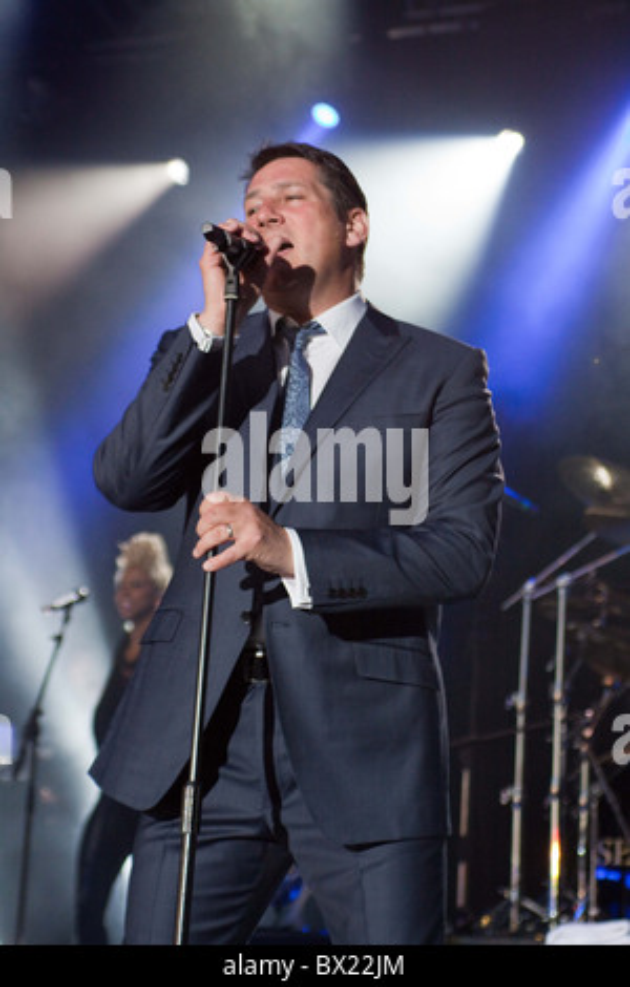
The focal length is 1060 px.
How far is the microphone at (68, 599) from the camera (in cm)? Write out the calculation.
Edges: (43, 611), (89, 589)
Real size across the line of sight ≈ 21.5 cm
Size in pixels = √((89 - 43)² + (611 - 589)²) = 51 px
Depth = focal length · real size / size in pixels = 1060 · 21.5 / 51 = 446.9 cm
